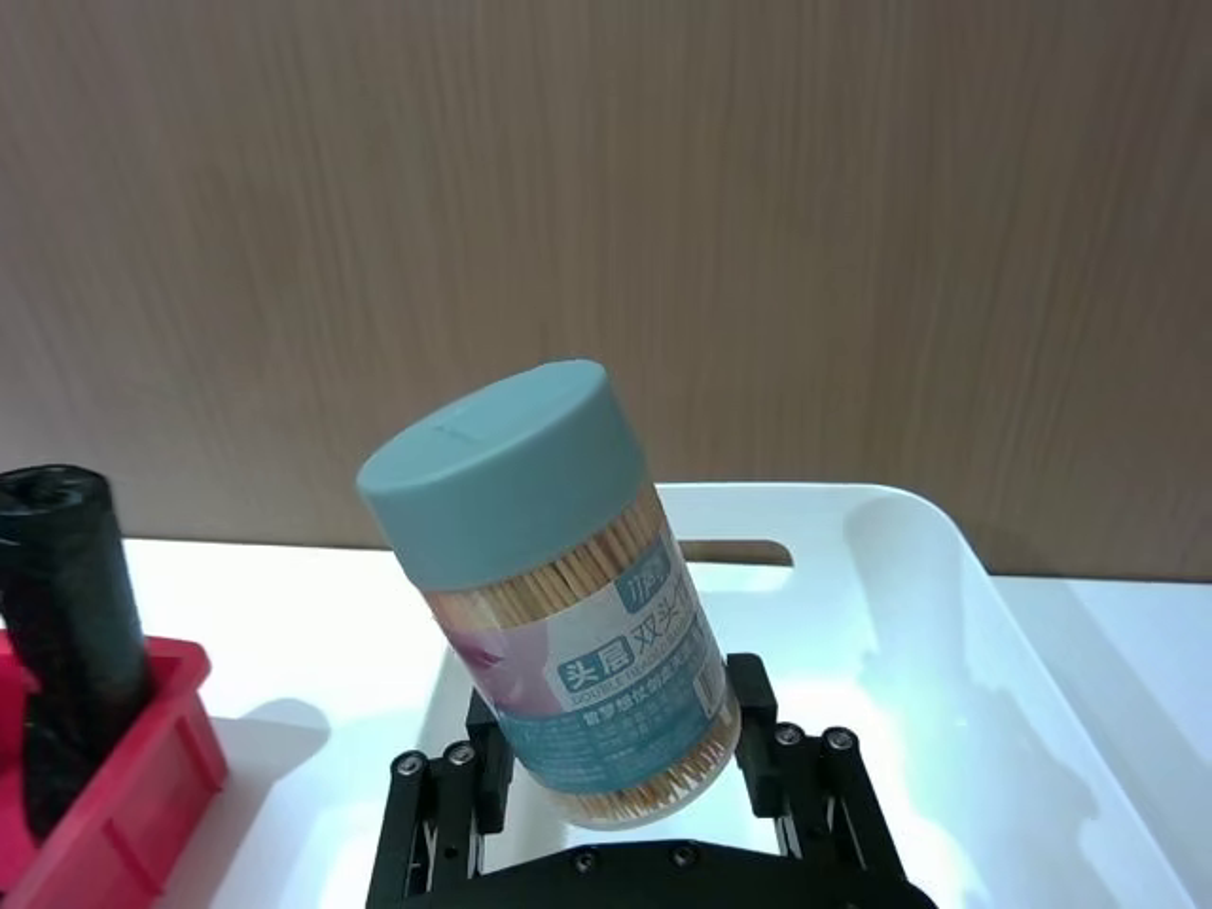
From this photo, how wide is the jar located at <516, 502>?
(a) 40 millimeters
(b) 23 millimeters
(a)

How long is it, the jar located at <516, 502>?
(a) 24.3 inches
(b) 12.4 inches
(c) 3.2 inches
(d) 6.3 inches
(c)

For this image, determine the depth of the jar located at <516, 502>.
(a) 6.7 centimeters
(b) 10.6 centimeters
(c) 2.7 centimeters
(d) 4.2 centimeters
(b)

